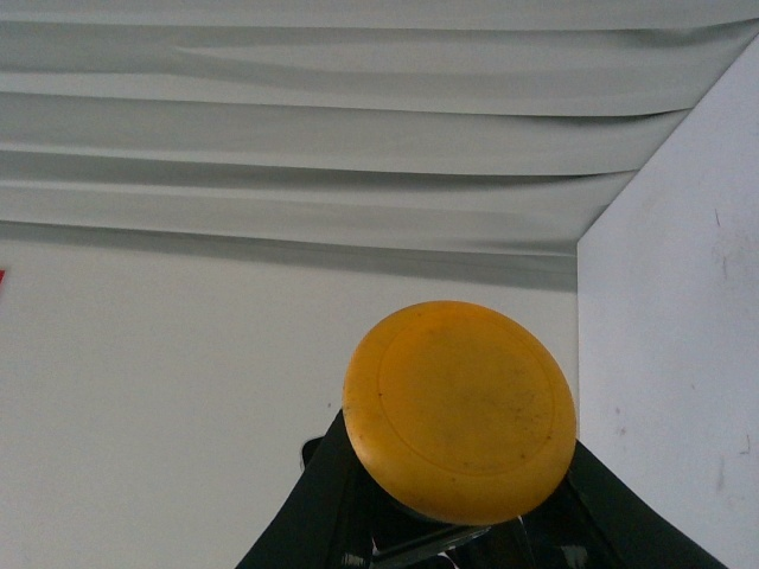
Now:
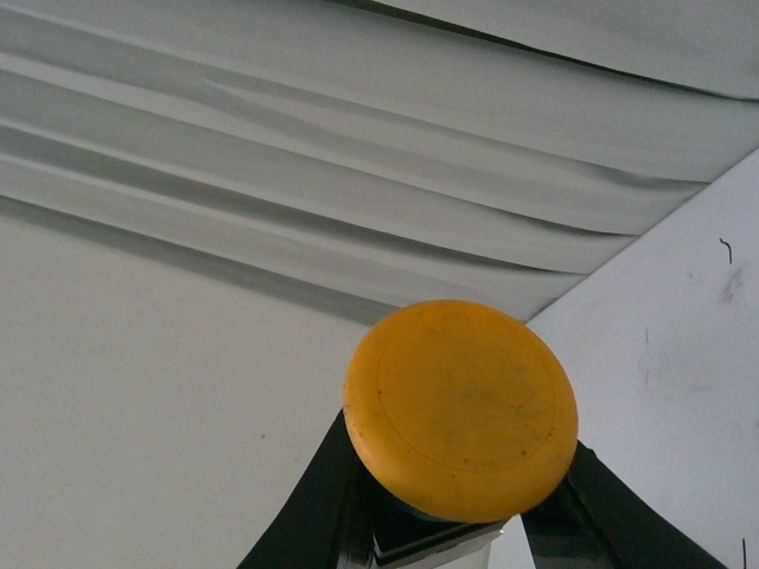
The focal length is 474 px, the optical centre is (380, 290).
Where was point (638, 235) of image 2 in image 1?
[690, 107]
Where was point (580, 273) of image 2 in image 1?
[629, 169]
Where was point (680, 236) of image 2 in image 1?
[743, 93]
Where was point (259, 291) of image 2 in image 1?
[295, 263]
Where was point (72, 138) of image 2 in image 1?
[74, 146]
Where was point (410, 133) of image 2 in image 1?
[403, 48]
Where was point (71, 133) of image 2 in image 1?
[71, 141]
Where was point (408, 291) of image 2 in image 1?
[445, 230]
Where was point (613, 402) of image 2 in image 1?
[690, 301]
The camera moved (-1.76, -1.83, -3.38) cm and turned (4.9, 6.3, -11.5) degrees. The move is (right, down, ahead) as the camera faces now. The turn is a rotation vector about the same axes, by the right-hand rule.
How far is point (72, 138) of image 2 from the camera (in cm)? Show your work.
In image 1: (74, 146)
Lens distortion: small
With the camera's turn undone = (74, 146) rotated by (-4.9, -6.3, 11.5) degrees = (39, 114)
Shift in x = 39 − 72 = -33 px
Pixels from centre = 39 − 380 = -341 px
Depth = (focal length × move right − pixels from centre × move ahead) / shift = (474 × (-1.76) − (-341) × (-3.38)) / (-33) = (-834.24 − 1152.58) / (-33) = -1986.82 / (-33) = 60.2 cm
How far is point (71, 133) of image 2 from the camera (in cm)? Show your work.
In image 1: (71, 141)
Lens distortion: small
With the camera's turn undone = (71, 141) rotated by (-4.9, -6.3, 11.5) degrees = (37, 108)
Shift in x = 37 − 71 = -34 px
Pixels from centre = 37 − 380 = -343 px
Depth = (focal length × move right − pixels from centre × move ahead) / shift = (474 × (-1.76) − (-343) × (-3.38)) / (-34) = (-834.24 − 1159.34) / (-34) = -1993.58 / (-34) = 58.6 cm
